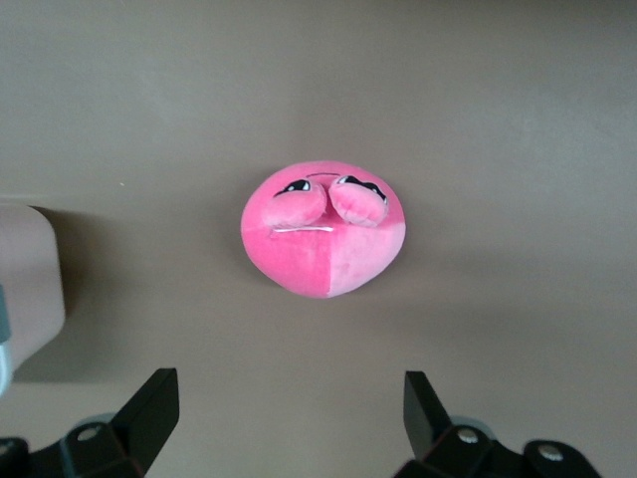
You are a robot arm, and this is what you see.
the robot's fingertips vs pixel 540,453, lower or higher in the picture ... Higher.
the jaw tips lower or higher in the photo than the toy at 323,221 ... Lower.
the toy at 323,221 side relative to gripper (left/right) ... Right.
